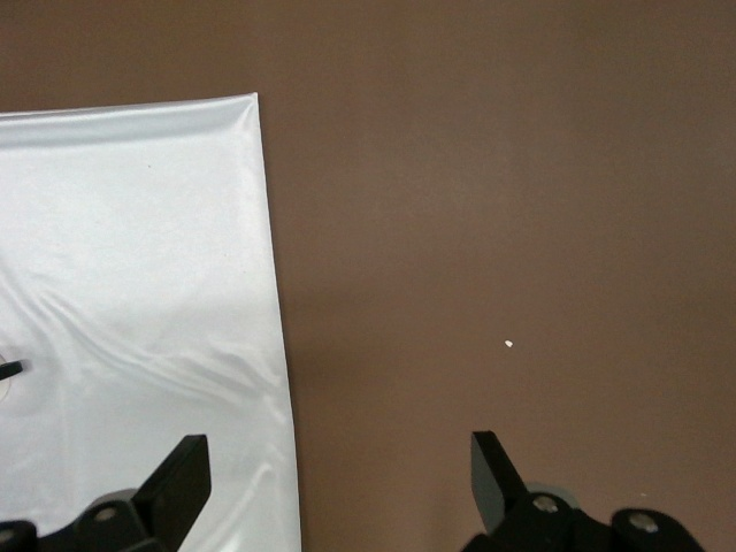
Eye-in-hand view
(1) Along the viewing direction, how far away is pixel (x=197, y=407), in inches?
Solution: 23.5 in.
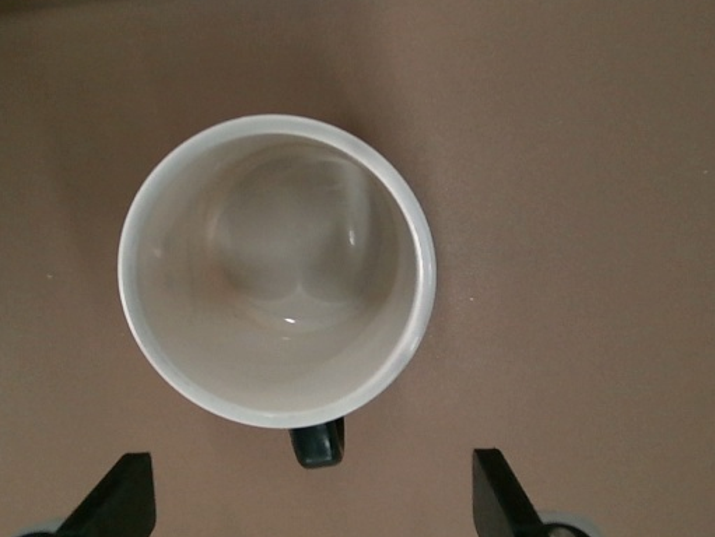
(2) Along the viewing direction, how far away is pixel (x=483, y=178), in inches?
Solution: 9.4 in.
